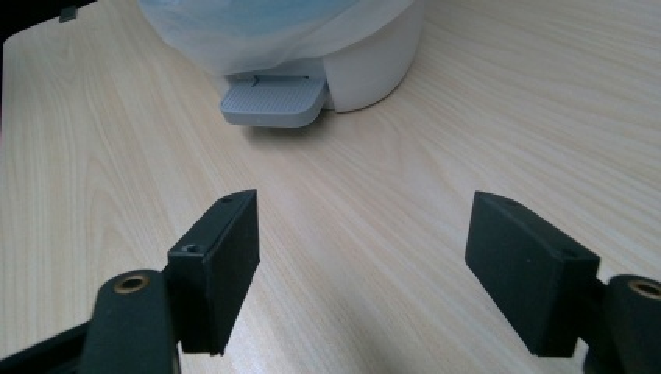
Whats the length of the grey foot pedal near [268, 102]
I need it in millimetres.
Looks like 67 mm.
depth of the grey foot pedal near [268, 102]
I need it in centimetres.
It's about 21.2 cm away.
